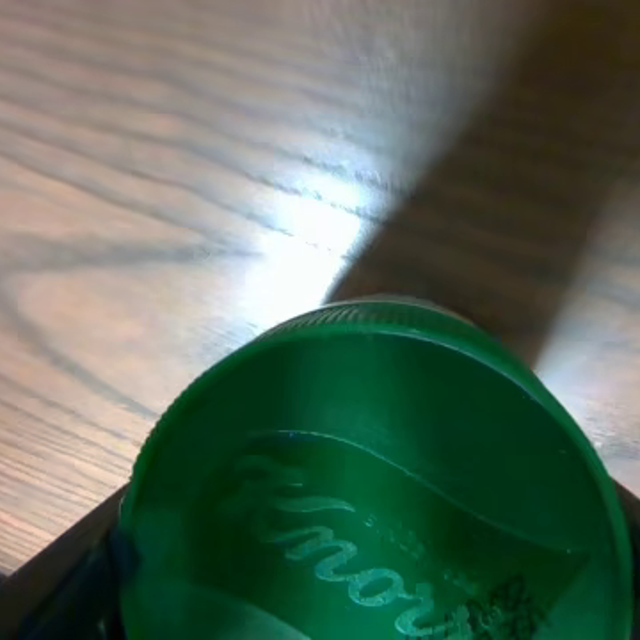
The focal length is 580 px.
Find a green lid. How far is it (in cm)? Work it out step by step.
Pixel: (372, 495)
Edges: (136, 470), (603, 470)
Apparent size = 603 - 136 = 467 px
True size: about 5.7 cm
Depth = focal length * true size / apparent size = 580 * 5.7 / 467 = 7.1 cm
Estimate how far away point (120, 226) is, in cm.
16.9
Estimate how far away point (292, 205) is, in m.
0.151
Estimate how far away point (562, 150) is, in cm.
12.7
